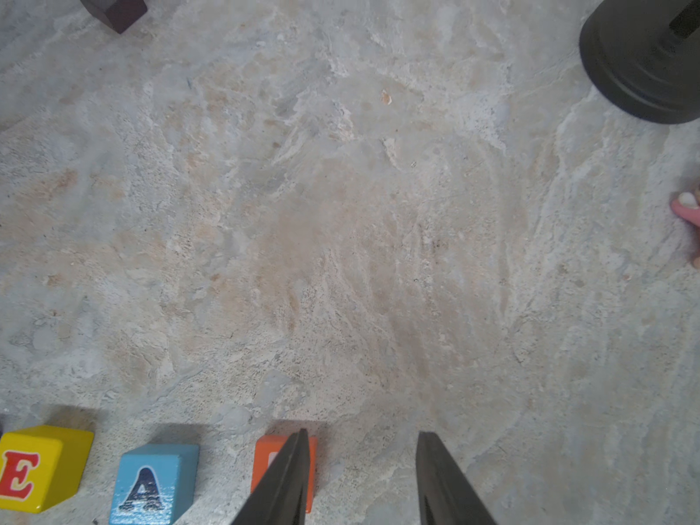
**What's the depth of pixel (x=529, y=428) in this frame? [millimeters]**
163 millimetres

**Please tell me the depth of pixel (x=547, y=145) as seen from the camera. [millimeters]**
218 millimetres

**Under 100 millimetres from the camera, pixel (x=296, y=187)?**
no

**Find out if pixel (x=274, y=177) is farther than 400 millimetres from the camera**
no

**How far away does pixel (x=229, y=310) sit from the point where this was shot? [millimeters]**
182 millimetres

